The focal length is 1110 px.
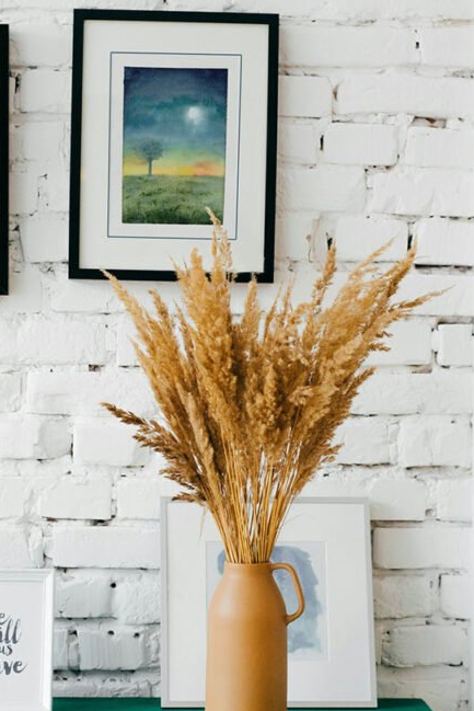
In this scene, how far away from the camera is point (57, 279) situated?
1837 mm

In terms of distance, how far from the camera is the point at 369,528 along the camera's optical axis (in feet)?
6.01

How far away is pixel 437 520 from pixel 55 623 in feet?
2.17

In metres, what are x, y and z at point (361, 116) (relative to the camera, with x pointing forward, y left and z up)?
(1.90, -0.21, 0.40)

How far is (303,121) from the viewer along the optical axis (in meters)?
1.89

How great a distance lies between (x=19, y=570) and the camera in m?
1.74

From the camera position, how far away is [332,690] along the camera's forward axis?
1763 mm

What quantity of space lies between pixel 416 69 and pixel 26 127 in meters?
0.66

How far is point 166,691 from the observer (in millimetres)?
1714

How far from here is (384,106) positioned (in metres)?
1.90

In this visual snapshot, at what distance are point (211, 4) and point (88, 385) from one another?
0.66m

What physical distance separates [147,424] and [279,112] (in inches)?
25.0

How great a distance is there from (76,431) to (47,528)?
0.17 metres

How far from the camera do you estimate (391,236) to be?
6.21 feet

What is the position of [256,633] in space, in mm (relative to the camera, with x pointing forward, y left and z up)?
(1539, -27, -388)

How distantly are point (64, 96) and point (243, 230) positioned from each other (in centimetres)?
37

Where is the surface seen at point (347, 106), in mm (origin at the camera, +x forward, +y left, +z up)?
(1895, -184, 416)

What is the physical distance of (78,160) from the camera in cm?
182
